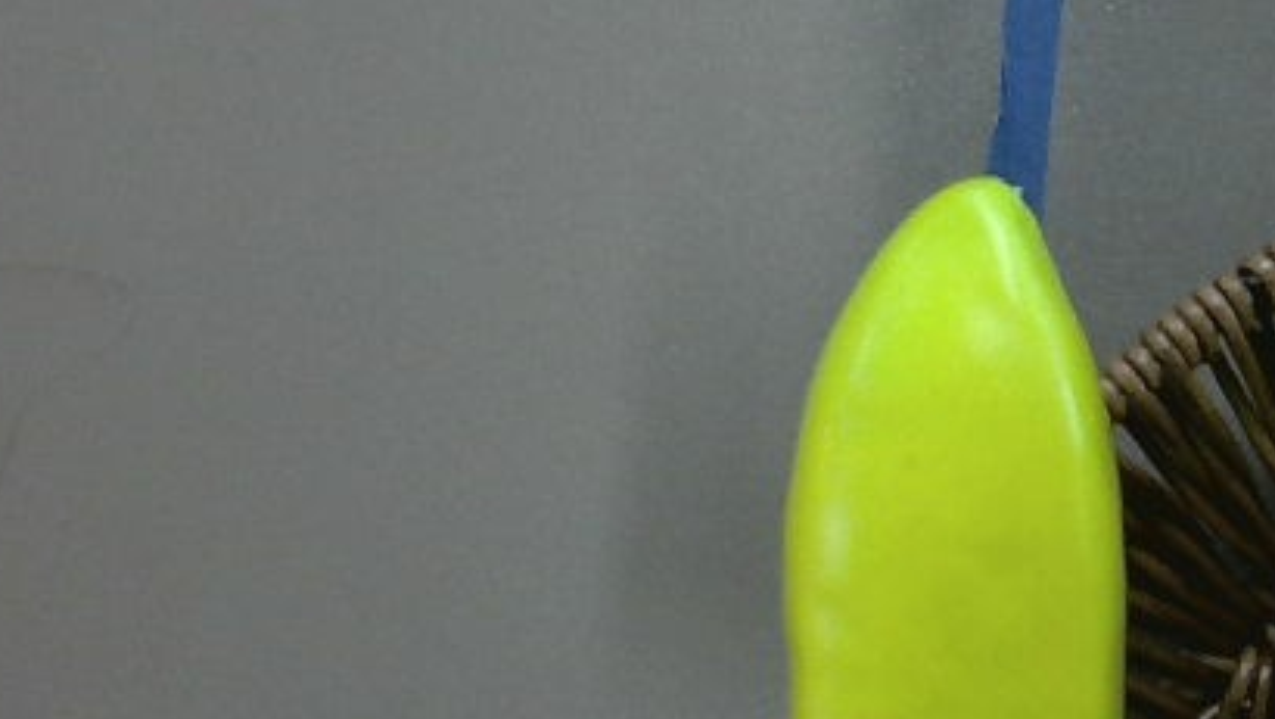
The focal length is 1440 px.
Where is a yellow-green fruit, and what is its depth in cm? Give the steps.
Pixel: (956, 549)
Opposite edges: (787, 575), (1120, 572)
Span in the image = sqrt((1120 - 787)**2 + (575 - 572)**2) = 333 px
Real span ~ 3.2 cm
Depth = focal length * real span / span in the image = 1440 * 3.2 / 333 = 13.8 cm
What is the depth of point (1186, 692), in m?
0.21
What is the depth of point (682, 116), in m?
0.26
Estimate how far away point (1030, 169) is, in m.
0.25
